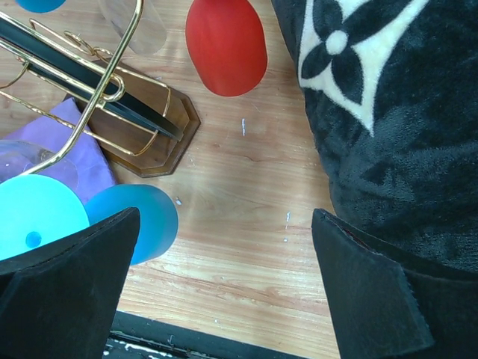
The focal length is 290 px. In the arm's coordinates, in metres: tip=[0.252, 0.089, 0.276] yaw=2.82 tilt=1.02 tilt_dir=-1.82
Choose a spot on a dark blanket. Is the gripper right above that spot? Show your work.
Dark blanket: pixel (387, 67)
Spot straight below the gripper: (253, 219)
Error right in the image ≈ 0.104 m
Error up in the image ≈ 0.100 m
Image right, in the arm's axes = (cos(yaw), sin(yaw)) = (cos(2.82), sin(2.82)) = (-0.949, 0.316)
Image up, in the arm's axes = (-sin(yaw), cos(yaw)) = (-0.316, -0.949)
Move = error right * image right + error up * image up = 0.104 * (-0.949, 0.316) + 0.100 * (-0.316, -0.949) = (-0.130, -0.062) m
Target = tip + move = (0.252, 0.089) + (-0.130, -0.062) = (0.122, 0.027) m
Length of the move = sqrt((-0.130)^2 + (-0.062)^2) = 0.144 m
Lined up (within 0.02 m)? 0.144 >= 0.02, so no
